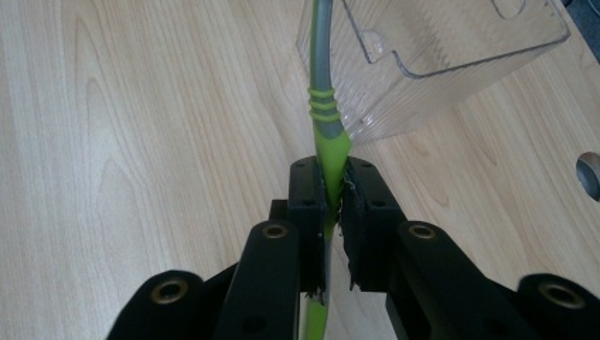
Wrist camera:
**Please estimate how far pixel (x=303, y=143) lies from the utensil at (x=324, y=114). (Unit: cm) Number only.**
13.8

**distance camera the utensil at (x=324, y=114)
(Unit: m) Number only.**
0.091

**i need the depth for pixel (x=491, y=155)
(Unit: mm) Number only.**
263

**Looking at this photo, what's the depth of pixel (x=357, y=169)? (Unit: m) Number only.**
0.096

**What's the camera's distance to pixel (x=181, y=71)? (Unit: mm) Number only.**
225

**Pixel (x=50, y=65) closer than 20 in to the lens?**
Yes

